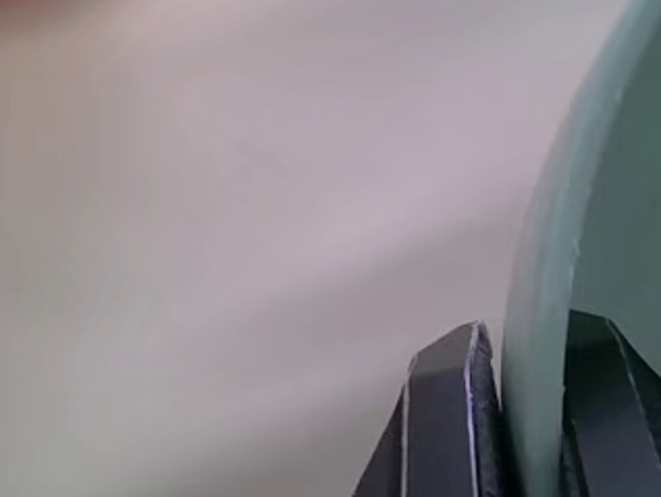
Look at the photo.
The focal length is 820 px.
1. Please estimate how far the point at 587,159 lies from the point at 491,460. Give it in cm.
Approx. 2.7 cm
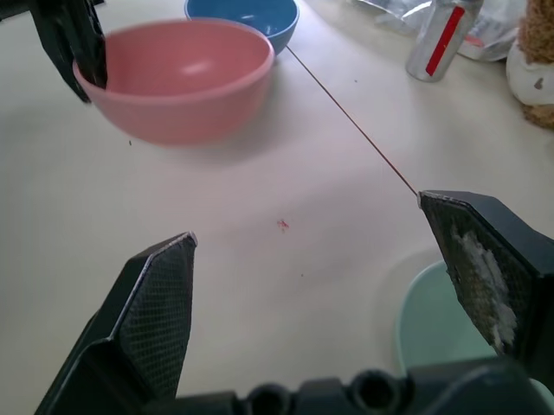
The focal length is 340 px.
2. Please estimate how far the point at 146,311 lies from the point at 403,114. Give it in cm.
Approx. 39.6 cm
